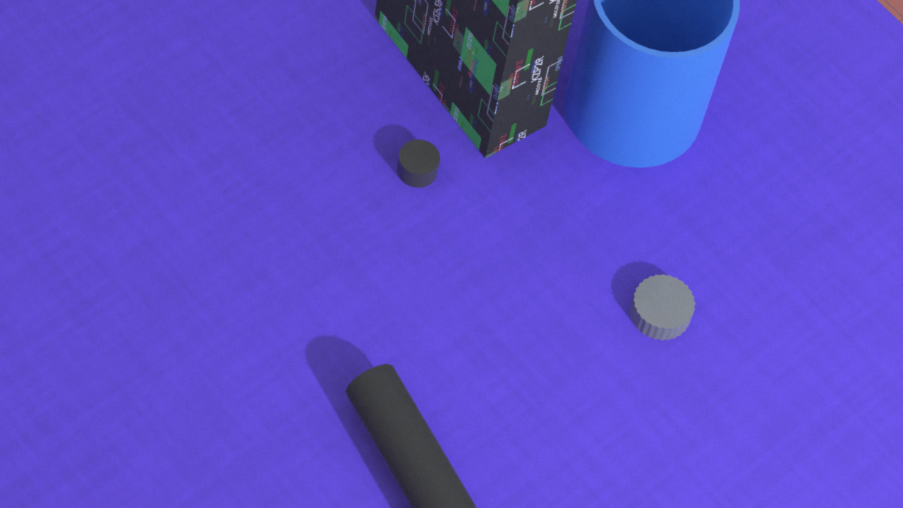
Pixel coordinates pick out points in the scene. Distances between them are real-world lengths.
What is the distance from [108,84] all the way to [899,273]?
15.48 inches

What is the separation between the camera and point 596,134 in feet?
3.897

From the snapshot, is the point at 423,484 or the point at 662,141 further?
the point at 662,141

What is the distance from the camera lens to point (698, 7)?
118.0 centimetres

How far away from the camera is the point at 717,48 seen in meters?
1.128

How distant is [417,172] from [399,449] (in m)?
0.152

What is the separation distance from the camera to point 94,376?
1114mm

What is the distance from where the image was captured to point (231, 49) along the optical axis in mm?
1210

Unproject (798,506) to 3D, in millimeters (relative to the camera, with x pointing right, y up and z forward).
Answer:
(157, -115, 1116)

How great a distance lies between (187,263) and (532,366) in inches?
6.61

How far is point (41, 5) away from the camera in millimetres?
1212

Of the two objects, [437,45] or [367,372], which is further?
[437,45]

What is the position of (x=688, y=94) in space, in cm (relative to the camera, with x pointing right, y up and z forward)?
(11.1, 7.5, 115.0)

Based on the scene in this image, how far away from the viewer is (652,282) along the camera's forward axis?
3.788 ft

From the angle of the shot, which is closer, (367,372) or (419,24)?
(367,372)

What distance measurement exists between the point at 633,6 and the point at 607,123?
0.062 metres

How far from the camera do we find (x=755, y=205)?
3.922 feet
